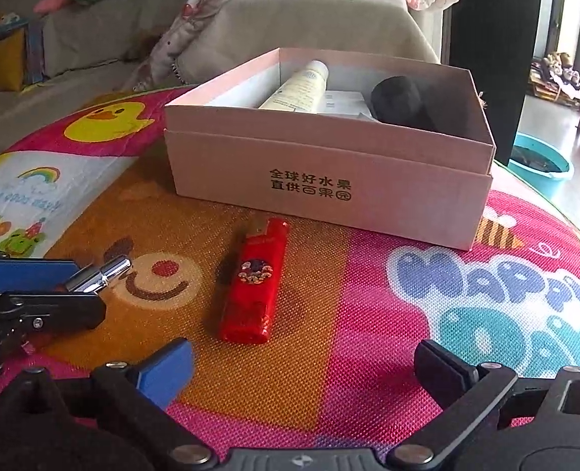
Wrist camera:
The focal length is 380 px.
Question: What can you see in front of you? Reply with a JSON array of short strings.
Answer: ["open box", "tube", "dark rounded object", "small red object", "colorful cloth or mat", "blue basin", "sofa"]

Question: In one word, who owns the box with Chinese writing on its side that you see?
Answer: Unknown

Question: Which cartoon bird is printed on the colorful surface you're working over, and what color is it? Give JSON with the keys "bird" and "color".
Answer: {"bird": "duck", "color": "yellow"}

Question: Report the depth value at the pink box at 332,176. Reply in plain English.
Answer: Maybe 20.8 centimetres.

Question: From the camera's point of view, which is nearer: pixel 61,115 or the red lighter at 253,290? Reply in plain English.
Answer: Going with the red lighter at 253,290.

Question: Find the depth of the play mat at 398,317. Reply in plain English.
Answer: I'd estimate 17.1 centimetres.

